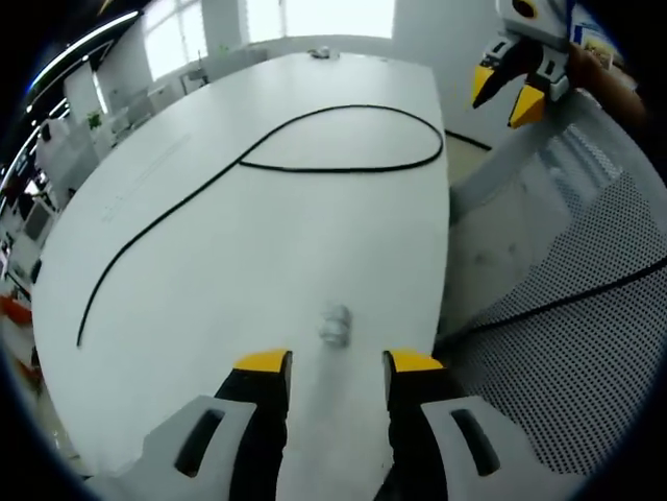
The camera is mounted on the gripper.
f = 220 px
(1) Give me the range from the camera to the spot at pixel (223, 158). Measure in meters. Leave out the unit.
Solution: 0.325
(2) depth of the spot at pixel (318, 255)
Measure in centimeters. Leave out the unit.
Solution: 22.2
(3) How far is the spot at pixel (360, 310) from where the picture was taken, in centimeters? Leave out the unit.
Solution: 19.2
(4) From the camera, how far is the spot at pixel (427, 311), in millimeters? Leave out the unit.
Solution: 190
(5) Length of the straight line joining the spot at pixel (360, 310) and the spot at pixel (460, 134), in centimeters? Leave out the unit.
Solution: 248.8
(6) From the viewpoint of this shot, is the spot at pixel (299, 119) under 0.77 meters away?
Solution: Yes
